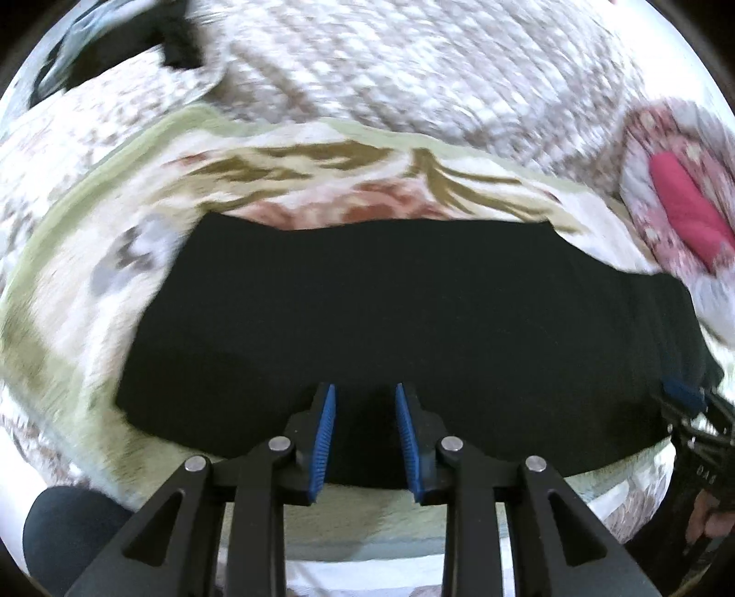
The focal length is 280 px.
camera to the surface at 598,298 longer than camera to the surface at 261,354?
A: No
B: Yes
B
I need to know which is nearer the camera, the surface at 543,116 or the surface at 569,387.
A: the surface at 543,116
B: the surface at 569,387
B
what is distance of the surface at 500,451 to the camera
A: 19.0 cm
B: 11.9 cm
B
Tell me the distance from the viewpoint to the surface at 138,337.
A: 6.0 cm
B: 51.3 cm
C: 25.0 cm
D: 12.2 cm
D
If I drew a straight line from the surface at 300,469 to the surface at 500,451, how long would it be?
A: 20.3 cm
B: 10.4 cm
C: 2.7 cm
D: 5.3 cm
B
